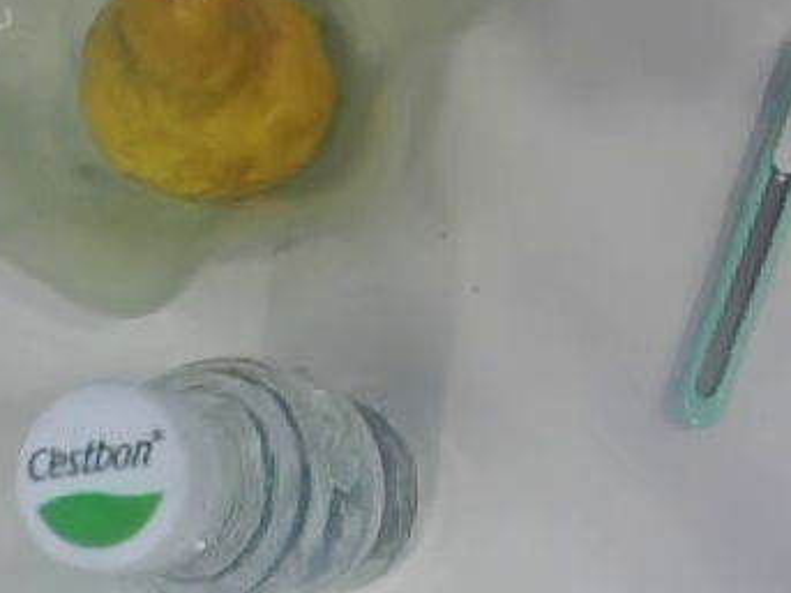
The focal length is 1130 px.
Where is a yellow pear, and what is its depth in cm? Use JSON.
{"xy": [206, 77], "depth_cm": 30.8}
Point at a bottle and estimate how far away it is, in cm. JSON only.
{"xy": [227, 485], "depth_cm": 20.4}
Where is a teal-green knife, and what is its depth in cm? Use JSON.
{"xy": [780, 181], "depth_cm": 34.2}
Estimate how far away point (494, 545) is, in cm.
35.4
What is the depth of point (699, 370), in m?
0.34
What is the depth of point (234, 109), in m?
0.32
